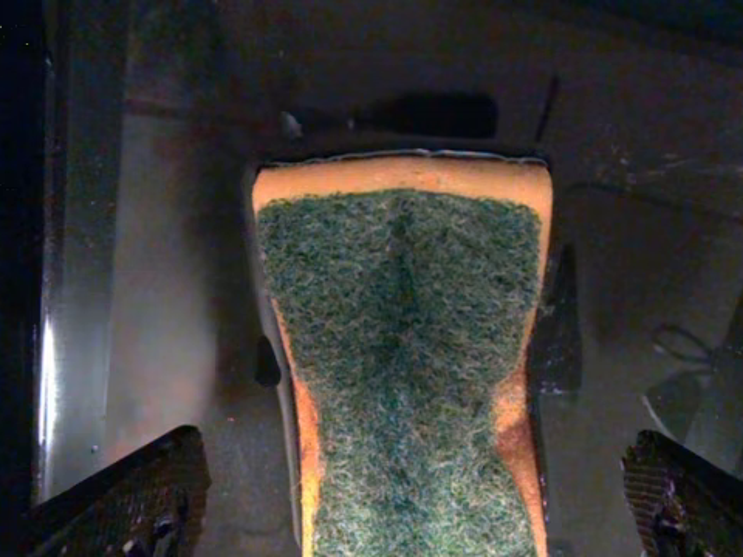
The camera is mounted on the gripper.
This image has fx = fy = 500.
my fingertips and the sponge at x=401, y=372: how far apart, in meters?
0.018 meters
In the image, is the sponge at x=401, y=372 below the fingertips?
no
